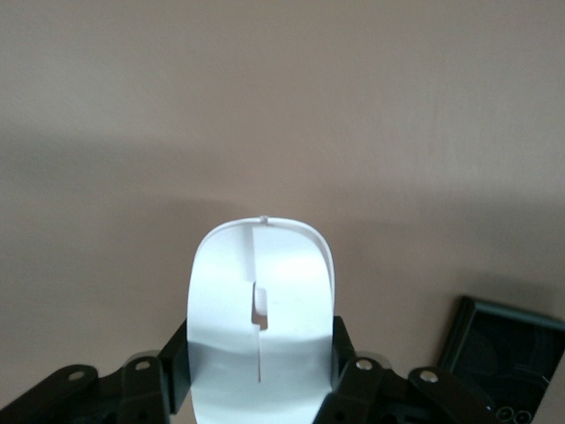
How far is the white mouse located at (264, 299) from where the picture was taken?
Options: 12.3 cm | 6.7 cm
12.3 cm
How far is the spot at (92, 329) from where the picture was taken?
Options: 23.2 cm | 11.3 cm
23.2 cm
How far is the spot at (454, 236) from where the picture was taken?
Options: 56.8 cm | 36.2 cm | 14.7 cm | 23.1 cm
23.1 cm
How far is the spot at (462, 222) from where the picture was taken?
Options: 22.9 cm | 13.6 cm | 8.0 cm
22.9 cm
